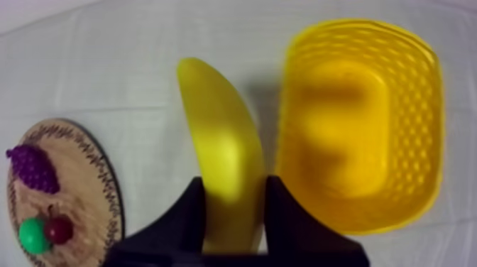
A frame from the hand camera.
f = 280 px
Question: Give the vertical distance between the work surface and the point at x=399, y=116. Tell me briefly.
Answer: Relative to the work surface, the height of the point at x=399, y=116 is 23 mm.

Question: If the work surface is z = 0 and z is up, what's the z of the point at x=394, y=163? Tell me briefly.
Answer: Relative to the work surface, the height of the point at x=394, y=163 is 23 mm.

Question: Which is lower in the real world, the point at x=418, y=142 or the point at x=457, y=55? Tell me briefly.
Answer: Of the point at x=418, y=142 and the point at x=457, y=55, the point at x=457, y=55 is lower.

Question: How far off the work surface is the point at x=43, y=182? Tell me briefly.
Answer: Relative to the work surface, the height of the point at x=43, y=182 is 28 mm.

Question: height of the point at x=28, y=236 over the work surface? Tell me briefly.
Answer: The point at x=28, y=236 is 55 mm above the work surface.

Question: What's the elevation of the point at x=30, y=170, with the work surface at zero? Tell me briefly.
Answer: Relative to the work surface, the height of the point at x=30, y=170 is 43 mm.

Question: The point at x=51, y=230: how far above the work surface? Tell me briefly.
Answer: Relative to the work surface, the height of the point at x=51, y=230 is 41 mm.

